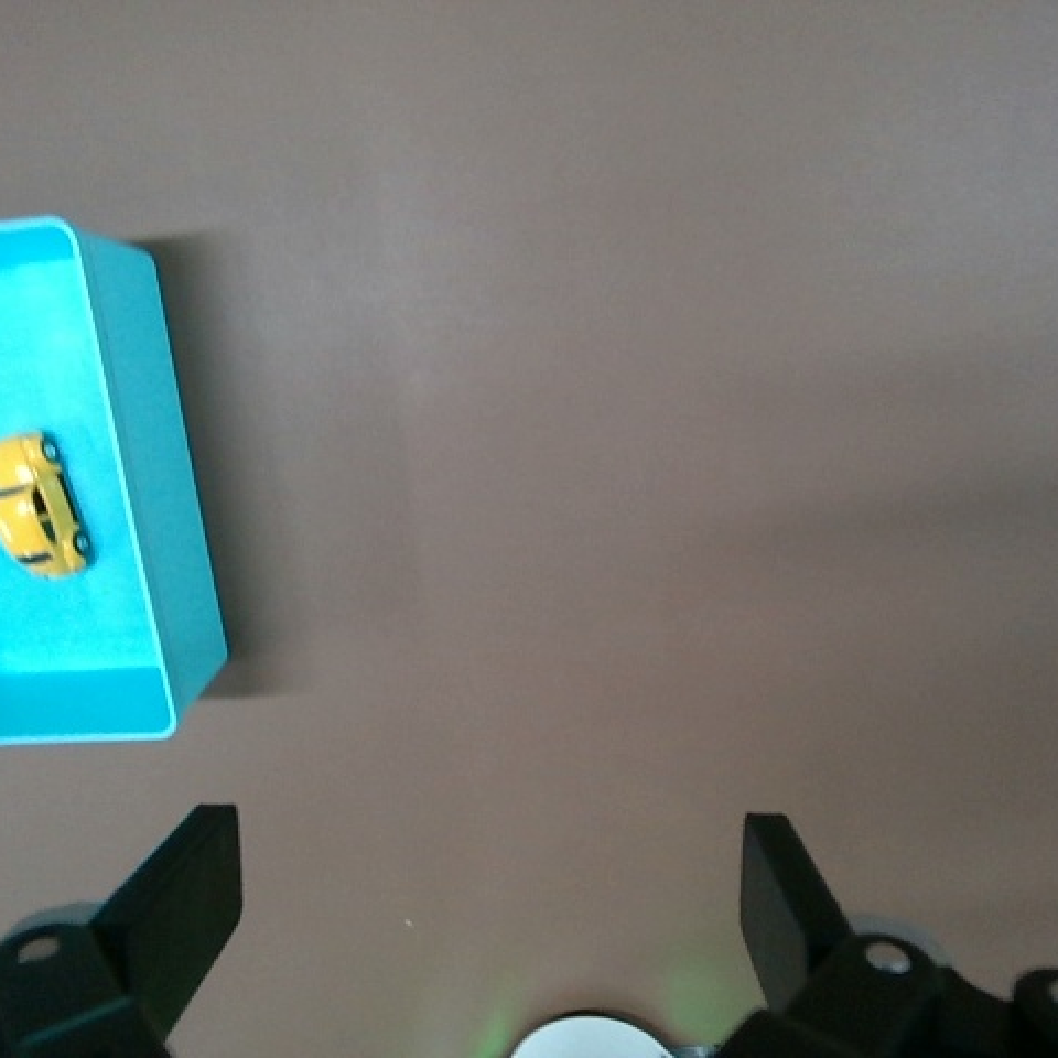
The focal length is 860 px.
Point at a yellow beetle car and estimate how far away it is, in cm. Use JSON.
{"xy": [36, 503], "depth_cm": 59.1}
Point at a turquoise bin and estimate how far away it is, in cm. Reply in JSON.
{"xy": [173, 519], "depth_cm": 56.0}
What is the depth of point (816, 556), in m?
0.588
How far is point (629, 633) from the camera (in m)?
0.613
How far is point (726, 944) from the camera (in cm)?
67.0
